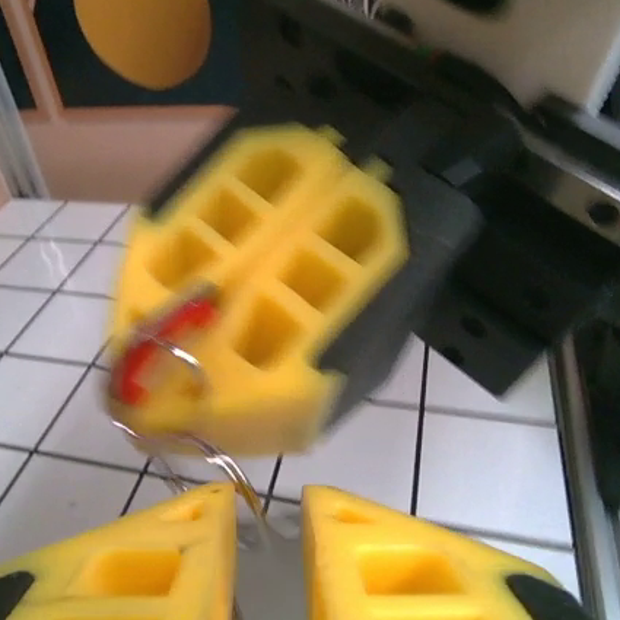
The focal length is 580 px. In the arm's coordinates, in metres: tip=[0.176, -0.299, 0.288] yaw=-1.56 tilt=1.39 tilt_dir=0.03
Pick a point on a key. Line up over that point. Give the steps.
Key: at (143, 362)
Going straight down, the gripper lands: below the image
Error right in the image: about -0.019 m
Error up in the image: about 0.016 m
Image right, in the arm's axes = (cos(yaw), sin(yaw)) = (cos(-1.56), sin(-1.56)) = (0.011, -1.000)
Image up, in the arm's axes = (-sin(yaw), cos(yaw)) = (1.000, 0.011)
Move = error right * image right + error up * image up = -0.019 * (0.011, -1.000) + 0.016 * (1.000, 0.011) = (0.016, 0.019) m
Goal = tip + move = (0.176, -0.299) + (0.016, 0.019) = (0.192, -0.280) m
Length of the move = sqrt(0.016^2 + 0.019^2) = 0.025 m
Lined up before moving (within 0.02 m)? 0.025 >= 0.02, so no
